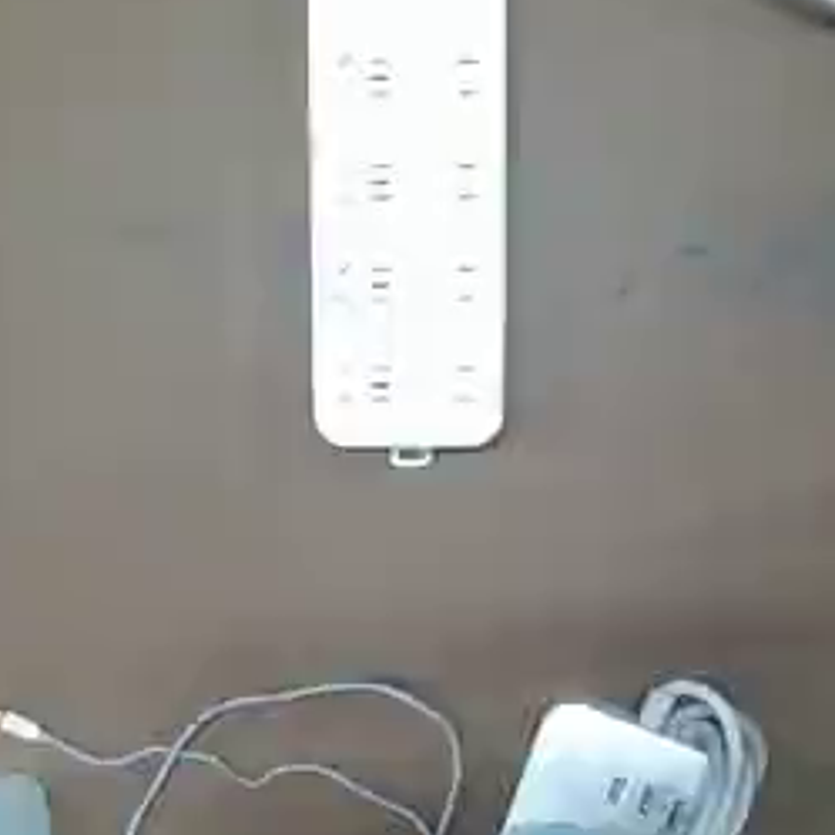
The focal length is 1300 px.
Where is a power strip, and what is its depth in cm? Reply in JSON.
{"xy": [407, 1], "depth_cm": 52.7}
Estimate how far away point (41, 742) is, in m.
0.61
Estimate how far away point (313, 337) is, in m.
0.55
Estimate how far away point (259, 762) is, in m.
0.61
